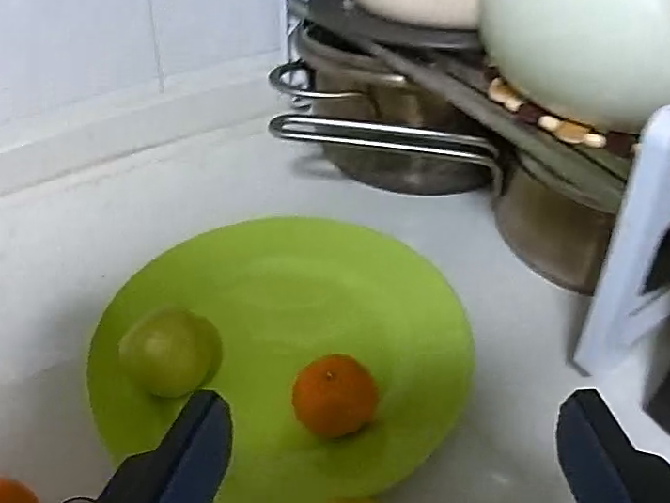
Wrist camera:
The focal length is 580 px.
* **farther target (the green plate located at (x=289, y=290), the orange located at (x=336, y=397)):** The green plate.
